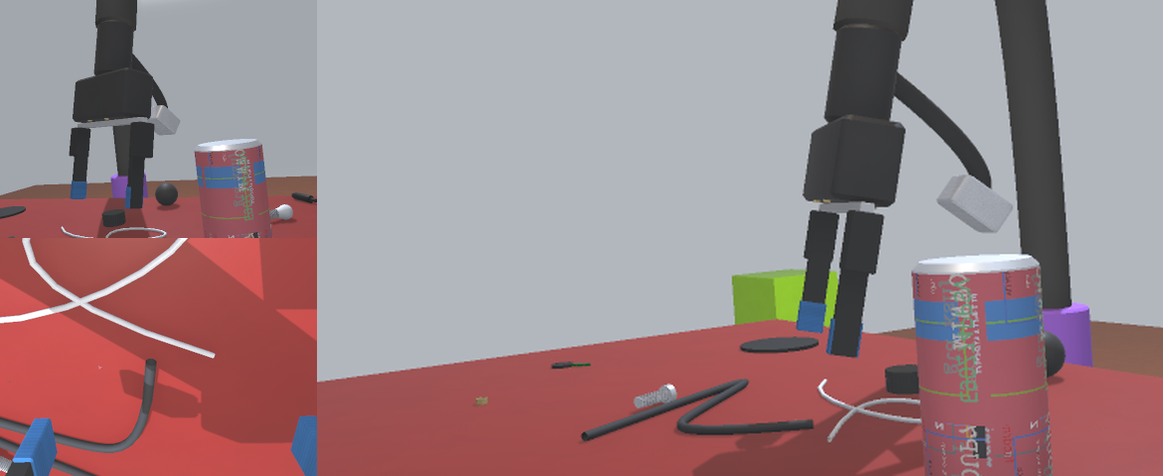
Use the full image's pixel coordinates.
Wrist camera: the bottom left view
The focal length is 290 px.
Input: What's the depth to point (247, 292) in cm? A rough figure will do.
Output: 15 centimetres
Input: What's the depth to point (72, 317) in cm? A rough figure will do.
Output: 16 centimetres
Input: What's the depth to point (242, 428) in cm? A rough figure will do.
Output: 23 centimetres
